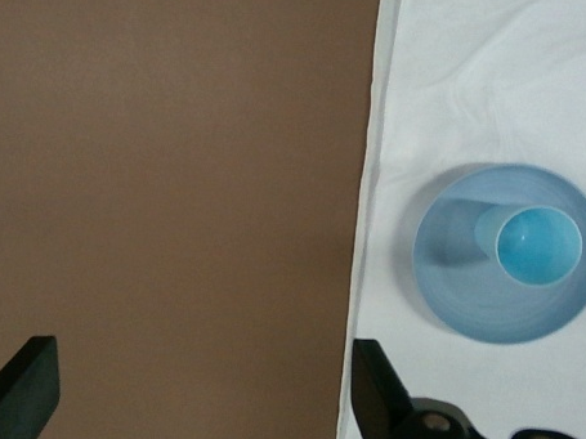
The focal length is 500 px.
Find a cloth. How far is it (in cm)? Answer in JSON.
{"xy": [510, 48], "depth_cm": 52.5}
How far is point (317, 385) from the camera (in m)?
0.58
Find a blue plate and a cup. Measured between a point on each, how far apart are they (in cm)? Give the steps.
Blue plate: at (491, 308), depth ≈ 55.0 cm
Cup: at (533, 241), depth ≈ 51.3 cm
Offset across the image ≈ 8.3 cm
Depth offset = 55.0 - 51.3 = 3.7 cm
Distance = sqrt(offset across the image^2 + depth offset^2) = sqrt(8.3^2 + 3.7^2) = 9.1 cm
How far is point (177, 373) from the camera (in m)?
0.60
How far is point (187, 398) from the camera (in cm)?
59.8
